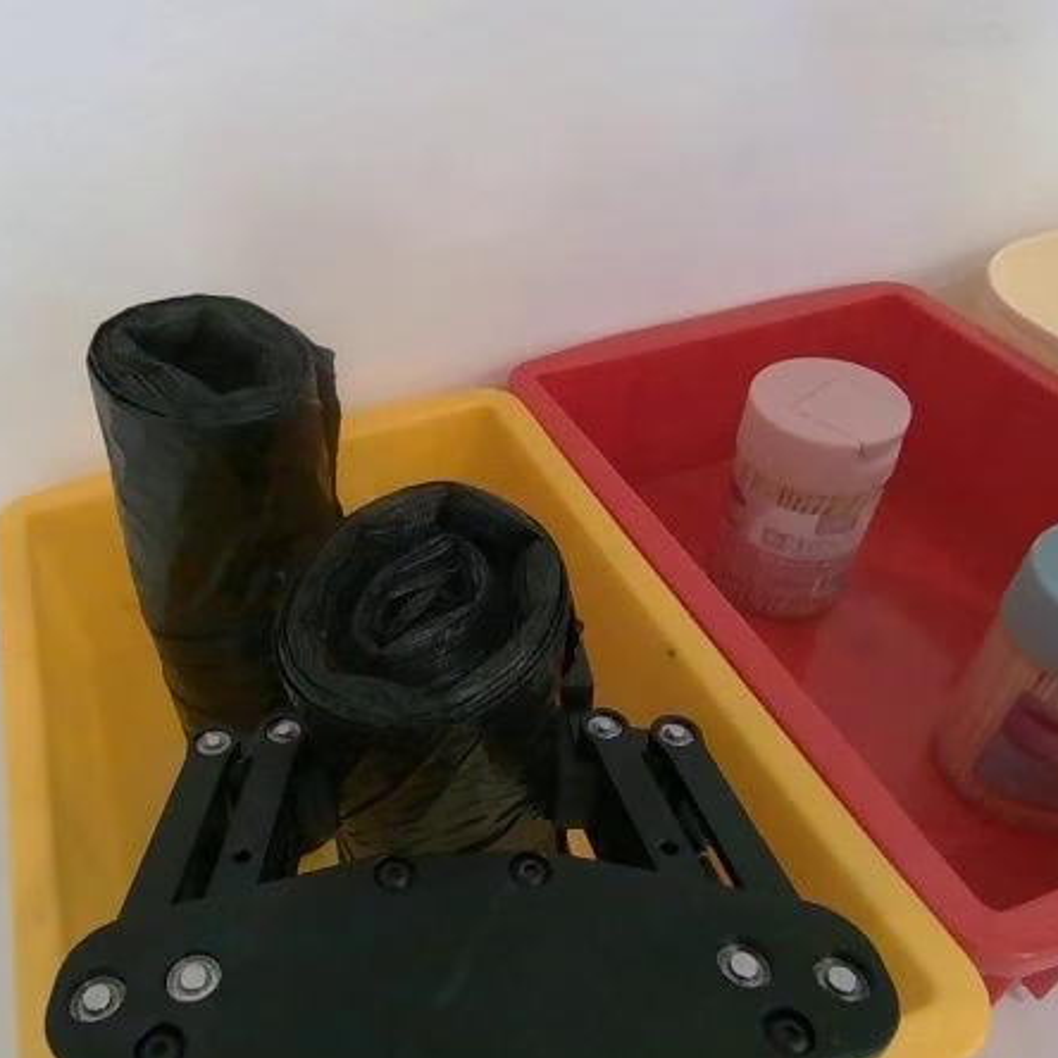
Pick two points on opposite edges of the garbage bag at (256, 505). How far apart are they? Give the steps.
Actual span ≈ 4.7 cm
Endpoints: (122, 530), (333, 492)
Apparent span = √((333 - 122)² + (530 - 492)²) = 214 px
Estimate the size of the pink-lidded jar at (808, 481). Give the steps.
Actual span ≈ 9.5 cm
Endpoints: (771, 617), (842, 359)
Apparent span = √((842 - 771)² + (617 - 359)²) = 268 px
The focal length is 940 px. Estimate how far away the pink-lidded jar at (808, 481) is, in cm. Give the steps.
Distance from the camera = focal length · actual span / apparent span = 940 · 9.5 / 268 = 33.3 cm
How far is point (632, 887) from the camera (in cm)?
11.0
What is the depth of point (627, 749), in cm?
14.8
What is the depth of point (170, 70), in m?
0.250
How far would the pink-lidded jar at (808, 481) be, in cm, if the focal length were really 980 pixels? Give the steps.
Distance from the camera = focal length · actual span / apparent span = 980 · 9.5 / 268 = 34.7 cm
